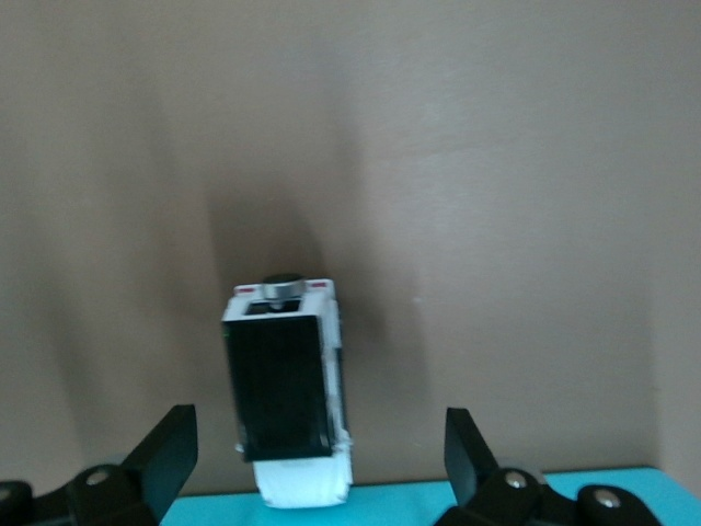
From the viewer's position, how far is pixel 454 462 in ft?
0.442

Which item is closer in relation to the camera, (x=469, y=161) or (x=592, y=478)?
(x=469, y=161)

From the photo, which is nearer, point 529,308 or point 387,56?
point 387,56

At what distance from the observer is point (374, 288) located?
23.0cm

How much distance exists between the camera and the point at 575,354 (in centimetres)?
23.7

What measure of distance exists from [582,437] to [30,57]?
361mm

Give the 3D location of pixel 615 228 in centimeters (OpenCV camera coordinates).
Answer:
(13.9, -1.9, 22.3)

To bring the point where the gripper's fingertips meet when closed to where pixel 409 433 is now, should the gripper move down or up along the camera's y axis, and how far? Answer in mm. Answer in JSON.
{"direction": "down", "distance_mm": 39}

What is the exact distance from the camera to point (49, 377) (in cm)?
24.3

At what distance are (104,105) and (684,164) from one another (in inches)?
11.72

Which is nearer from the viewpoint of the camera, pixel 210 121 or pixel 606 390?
pixel 210 121

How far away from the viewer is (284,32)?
0.205 metres

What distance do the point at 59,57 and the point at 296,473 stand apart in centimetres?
23.8

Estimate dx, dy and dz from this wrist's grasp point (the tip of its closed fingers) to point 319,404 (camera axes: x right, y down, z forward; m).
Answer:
(-0.004, 0.001, 0.021)

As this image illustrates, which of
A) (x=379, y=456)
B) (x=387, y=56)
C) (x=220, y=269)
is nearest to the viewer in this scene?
(x=387, y=56)

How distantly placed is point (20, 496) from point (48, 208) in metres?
0.172

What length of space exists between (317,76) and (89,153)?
0.408 feet

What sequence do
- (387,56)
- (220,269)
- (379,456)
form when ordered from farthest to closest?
(379,456), (220,269), (387,56)

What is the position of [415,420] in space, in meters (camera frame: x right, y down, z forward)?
(0.036, 0.090, 0.245)

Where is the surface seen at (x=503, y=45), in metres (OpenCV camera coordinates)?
(0.073, -0.107, 0.205)

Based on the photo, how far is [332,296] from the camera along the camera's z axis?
211mm

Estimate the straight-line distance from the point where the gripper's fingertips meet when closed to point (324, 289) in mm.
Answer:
62

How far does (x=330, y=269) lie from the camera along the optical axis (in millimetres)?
228

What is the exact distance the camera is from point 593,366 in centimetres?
23.8

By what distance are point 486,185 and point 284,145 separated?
106 mm

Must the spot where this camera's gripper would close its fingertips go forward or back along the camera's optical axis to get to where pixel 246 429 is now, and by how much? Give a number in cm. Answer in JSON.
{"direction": "forward", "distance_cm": 2.4}

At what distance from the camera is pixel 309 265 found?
22.8 cm
